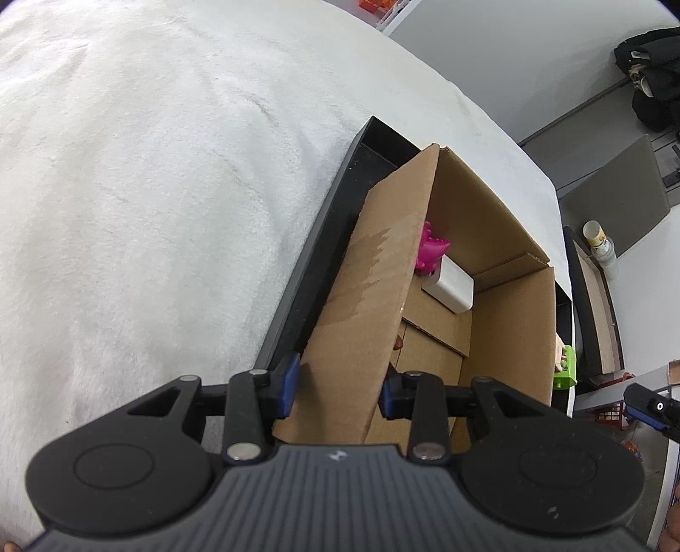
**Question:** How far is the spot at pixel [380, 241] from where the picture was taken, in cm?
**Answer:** Approx. 16.3cm.

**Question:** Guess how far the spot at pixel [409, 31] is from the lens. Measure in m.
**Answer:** Approx. 1.048m.

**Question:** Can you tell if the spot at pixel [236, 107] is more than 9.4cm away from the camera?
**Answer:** Yes.

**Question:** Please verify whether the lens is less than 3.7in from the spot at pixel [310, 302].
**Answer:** No.

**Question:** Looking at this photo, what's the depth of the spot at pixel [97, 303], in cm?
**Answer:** Approx. 14.2cm.

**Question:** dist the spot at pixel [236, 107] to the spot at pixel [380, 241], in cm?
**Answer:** Approx. 17.9cm.

